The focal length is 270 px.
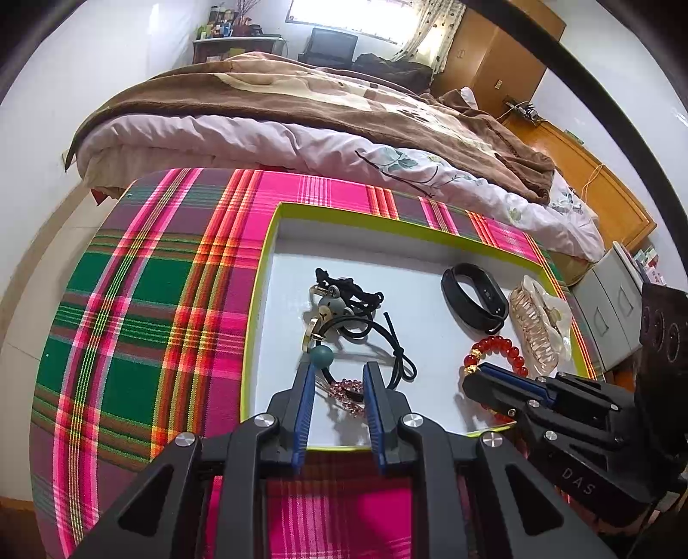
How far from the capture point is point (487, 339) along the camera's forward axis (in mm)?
181

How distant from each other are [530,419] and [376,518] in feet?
0.31

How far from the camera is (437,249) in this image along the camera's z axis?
210 millimetres

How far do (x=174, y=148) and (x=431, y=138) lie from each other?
2.382ft

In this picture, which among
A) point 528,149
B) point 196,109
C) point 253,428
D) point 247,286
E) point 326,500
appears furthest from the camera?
point 528,149

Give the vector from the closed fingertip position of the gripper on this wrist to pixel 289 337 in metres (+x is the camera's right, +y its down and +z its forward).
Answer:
(-0.030, -0.013, 0.022)

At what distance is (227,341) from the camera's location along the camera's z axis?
0.14 metres

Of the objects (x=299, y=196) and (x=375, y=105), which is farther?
(x=375, y=105)

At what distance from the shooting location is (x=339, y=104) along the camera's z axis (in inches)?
25.10

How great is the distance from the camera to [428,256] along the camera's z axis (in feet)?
0.70

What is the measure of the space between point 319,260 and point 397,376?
98 mm

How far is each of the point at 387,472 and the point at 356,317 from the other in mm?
94

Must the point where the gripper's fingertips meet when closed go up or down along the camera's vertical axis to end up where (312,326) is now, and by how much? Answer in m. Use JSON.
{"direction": "up", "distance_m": 0.021}

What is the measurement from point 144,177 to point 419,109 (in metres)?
1.32

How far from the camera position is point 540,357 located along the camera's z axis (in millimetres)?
177

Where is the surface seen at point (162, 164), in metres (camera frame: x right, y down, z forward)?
(-0.376, -0.289, 0.406)

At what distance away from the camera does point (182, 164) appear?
0.42m

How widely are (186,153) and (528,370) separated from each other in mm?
644

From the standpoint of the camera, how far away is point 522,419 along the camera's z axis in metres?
0.10

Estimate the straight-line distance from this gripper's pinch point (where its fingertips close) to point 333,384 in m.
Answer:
0.01

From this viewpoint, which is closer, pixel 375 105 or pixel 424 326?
pixel 424 326

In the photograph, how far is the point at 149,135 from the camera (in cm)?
34.7

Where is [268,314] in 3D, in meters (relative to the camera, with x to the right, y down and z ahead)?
(-0.044, 0.009, 0.157)

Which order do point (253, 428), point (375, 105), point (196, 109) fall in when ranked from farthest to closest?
point (375, 105) → point (196, 109) → point (253, 428)

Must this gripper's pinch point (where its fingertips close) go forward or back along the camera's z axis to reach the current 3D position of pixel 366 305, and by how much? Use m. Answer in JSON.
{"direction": "forward", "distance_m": 0.031}

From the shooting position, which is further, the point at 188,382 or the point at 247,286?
the point at 247,286

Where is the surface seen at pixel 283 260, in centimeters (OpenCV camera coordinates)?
(-4.1, -2.9, 18.4)
